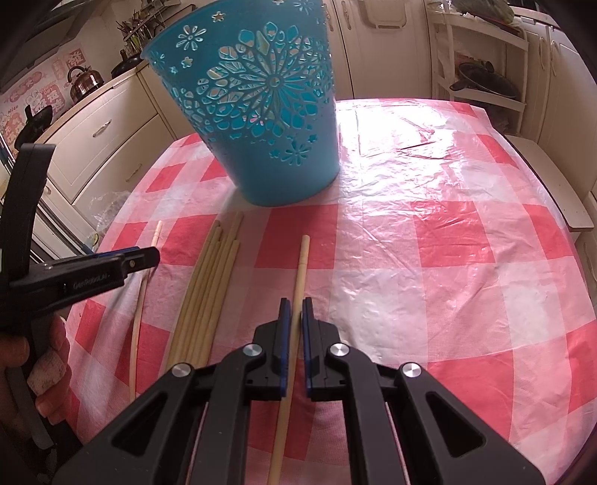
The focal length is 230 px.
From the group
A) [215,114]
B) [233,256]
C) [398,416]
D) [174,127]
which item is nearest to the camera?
[398,416]

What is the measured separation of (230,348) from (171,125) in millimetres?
1499

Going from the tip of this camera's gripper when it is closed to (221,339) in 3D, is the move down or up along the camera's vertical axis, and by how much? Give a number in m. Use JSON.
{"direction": "down", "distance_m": 0.019}

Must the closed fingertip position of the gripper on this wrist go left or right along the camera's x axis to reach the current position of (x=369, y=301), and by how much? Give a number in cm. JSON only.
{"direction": "right", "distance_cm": 3.9}

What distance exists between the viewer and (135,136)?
35.89 inches

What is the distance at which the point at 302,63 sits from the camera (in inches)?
3.87

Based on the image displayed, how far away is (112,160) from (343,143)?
1.21m

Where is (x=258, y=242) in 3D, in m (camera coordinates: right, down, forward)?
(-0.030, -0.006, 0.169)

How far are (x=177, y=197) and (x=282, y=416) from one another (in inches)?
9.69

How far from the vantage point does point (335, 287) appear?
133mm

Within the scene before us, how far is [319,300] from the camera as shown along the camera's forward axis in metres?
0.13

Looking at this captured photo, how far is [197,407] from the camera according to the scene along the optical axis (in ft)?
0.19

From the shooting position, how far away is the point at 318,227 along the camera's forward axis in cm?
16.3

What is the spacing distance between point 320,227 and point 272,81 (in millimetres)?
103

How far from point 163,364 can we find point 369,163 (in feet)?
0.76

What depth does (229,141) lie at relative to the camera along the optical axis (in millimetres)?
132

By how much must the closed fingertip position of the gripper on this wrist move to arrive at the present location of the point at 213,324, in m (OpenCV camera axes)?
(-0.056, 0.012, 0.007)

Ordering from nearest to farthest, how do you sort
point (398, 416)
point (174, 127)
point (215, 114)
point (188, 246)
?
1. point (398, 416)
2. point (215, 114)
3. point (188, 246)
4. point (174, 127)

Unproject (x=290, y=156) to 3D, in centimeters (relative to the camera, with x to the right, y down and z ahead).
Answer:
(-0.6, -6.4, 14.7)

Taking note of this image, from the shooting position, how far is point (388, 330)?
10.9 cm

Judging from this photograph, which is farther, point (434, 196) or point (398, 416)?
point (434, 196)

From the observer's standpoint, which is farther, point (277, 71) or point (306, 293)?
point (306, 293)

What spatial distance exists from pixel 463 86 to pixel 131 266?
904 mm

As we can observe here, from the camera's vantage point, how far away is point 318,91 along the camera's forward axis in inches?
4.71

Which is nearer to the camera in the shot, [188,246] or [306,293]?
[306,293]

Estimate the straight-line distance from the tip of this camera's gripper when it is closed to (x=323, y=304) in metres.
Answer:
0.01

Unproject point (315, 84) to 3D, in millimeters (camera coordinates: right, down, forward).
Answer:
(10, -103, 115)
